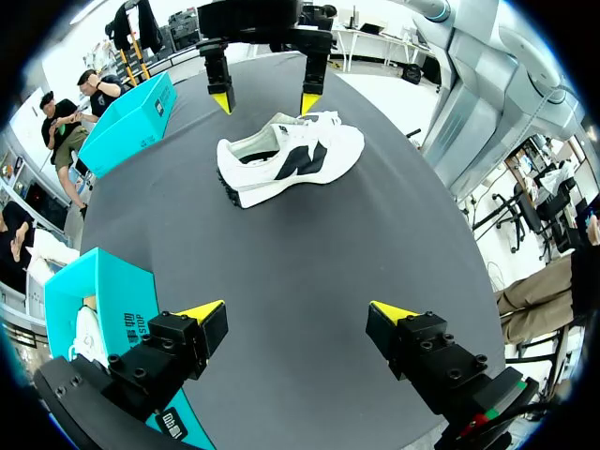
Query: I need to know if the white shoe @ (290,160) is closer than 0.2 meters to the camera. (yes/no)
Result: no
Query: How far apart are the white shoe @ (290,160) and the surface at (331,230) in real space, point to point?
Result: 131 millimeters
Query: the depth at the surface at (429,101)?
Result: 2046 millimeters
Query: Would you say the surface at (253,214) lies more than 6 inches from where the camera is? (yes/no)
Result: yes
